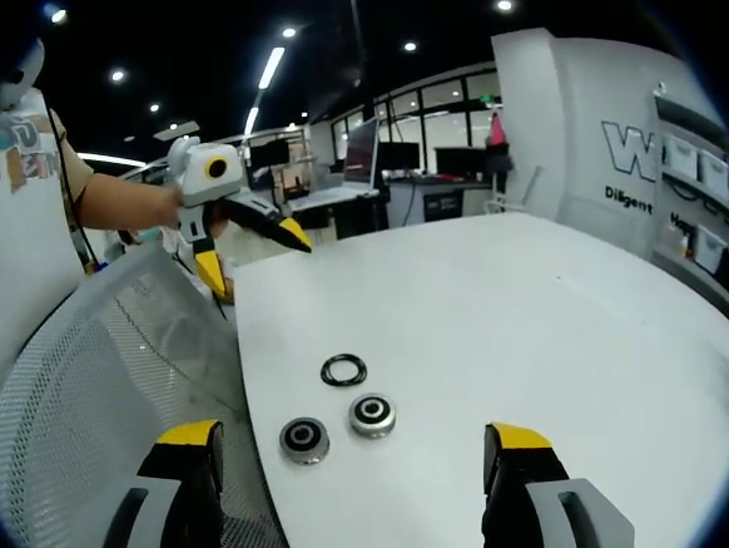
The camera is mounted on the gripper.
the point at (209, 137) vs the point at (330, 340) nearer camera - the point at (330, 340)
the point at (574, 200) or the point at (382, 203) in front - the point at (382, 203)
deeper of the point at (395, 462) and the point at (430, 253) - the point at (430, 253)
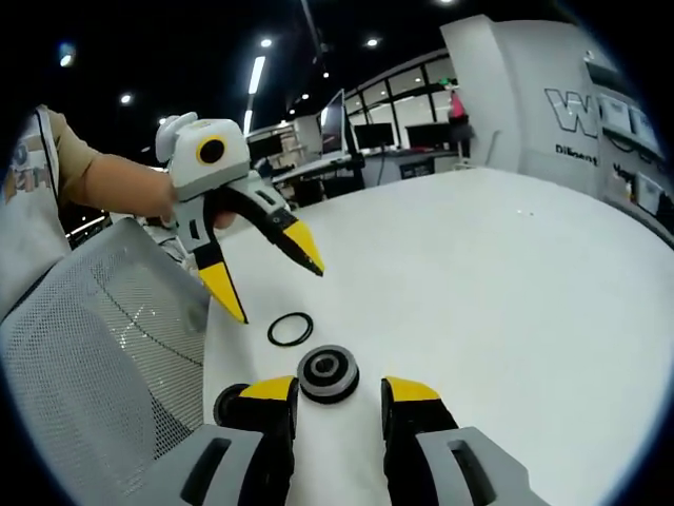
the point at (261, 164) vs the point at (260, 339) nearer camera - the point at (260, 339)
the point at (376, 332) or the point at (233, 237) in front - the point at (376, 332)
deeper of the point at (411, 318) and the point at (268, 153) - the point at (268, 153)
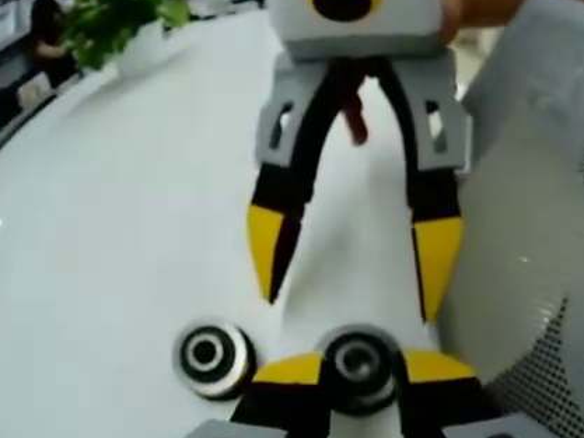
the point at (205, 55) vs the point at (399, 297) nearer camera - the point at (399, 297)
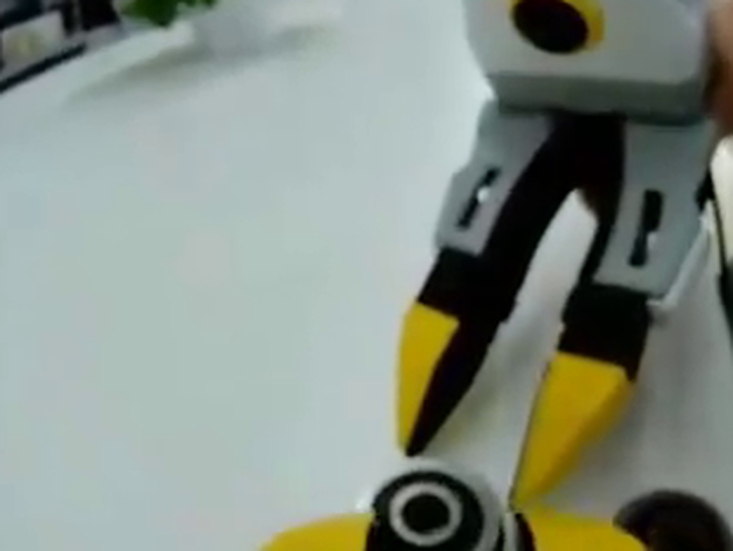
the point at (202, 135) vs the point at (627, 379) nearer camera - the point at (627, 379)
